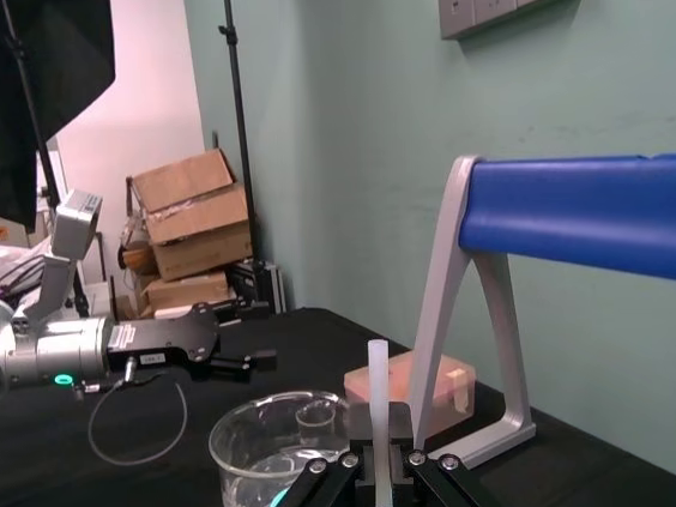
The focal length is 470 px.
* **the spot at pixel (118,230) distance to camera:** 2.5 m
* **real distance the spot at pixel (568,326) to the spot at pixel (655,213):** 0.6 m
* **distance from camera to the spot at pixel (362,300):** 1.3 m
* **the spot at pixel (164,55) distance to camera:** 2.4 m
* **Euclidean distance the spot at pixel (346,288) to the spot at pixel (362,300):** 0.1 m
* **true distance the spot at pixel (98,475) to the spot at pixel (118,230):** 2.2 m
* **the spot at pixel (346,288) depth (from camera):** 1.4 m
